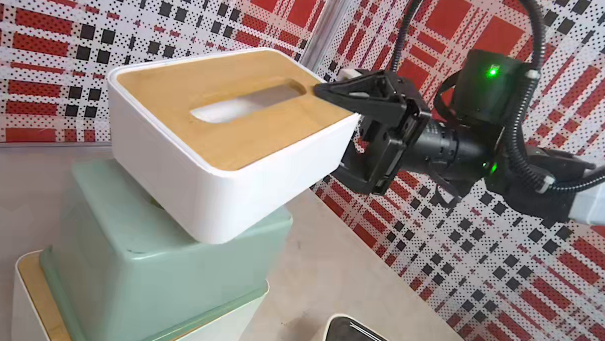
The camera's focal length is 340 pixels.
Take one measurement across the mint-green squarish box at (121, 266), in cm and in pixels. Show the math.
True span ≈ 18.1 cm
Endpoints: (50, 247), (247, 302)
Apparent span = √((247 − 50)² + (302 − 247)²) = 205 px
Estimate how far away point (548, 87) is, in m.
0.629
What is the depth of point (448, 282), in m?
0.773
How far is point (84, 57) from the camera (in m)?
0.547
